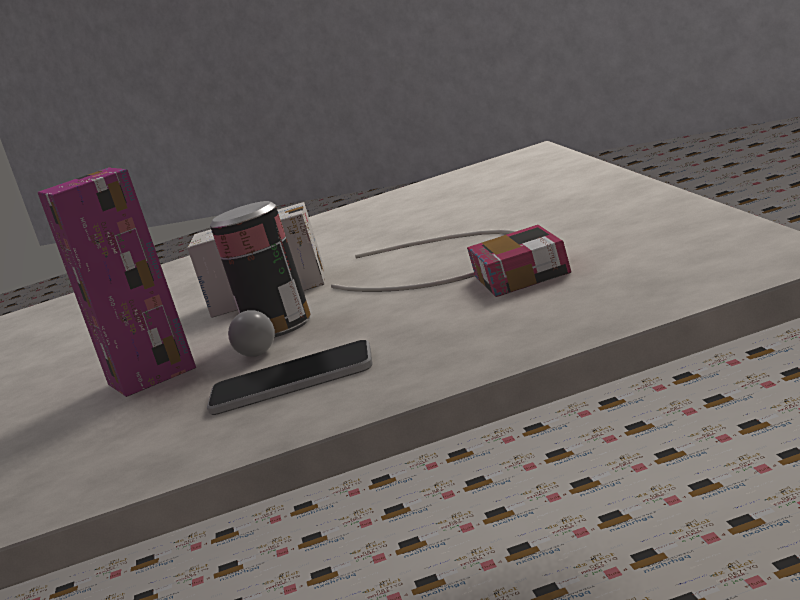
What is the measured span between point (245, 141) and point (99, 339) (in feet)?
15.179

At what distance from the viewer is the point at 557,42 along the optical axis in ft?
15.958

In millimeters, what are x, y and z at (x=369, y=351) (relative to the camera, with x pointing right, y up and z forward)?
(-26, -43, 1125)

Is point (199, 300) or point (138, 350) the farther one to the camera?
point (199, 300)

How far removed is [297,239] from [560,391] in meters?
0.499

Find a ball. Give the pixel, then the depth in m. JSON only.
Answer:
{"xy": [251, 333], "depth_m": 1.215}

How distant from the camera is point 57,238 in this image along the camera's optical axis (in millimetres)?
1239

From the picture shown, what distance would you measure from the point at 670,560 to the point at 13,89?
5.213 m

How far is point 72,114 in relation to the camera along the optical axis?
6275 mm

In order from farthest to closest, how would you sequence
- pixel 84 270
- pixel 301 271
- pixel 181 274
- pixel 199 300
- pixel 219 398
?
pixel 181 274, pixel 199 300, pixel 301 271, pixel 84 270, pixel 219 398

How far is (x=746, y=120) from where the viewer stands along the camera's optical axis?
4.608 meters

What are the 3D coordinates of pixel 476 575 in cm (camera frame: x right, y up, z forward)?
(11.8, -42.3, 205.0)

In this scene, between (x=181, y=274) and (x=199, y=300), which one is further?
(x=181, y=274)

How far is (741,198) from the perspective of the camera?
3714mm

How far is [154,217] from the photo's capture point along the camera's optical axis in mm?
6248

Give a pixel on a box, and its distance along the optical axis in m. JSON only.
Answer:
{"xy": [117, 280], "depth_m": 1.216}

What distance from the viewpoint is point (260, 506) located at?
257.0 centimetres

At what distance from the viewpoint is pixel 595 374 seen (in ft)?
3.266

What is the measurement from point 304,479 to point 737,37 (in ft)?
12.731
